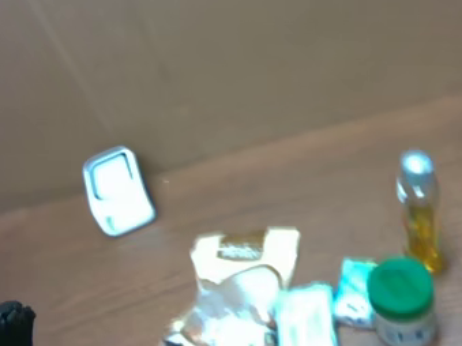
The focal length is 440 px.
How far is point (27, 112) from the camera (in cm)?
77.1
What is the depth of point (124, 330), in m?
0.60
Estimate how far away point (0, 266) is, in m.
0.78
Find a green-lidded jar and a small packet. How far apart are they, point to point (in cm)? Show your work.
Green-lidded jar: at (398, 282), depth: about 44.8 cm
Small packet: at (353, 311), depth: about 49.9 cm
Offset in the image plane: about 5.8 cm
Depth offset = 49.9 - 44.8 = 5.1 cm
Straight-line distance = sqrt(offset in the image plane^2 + depth offset^2) = sqrt(5.8^2 + 5.1^2) = 7.7 cm
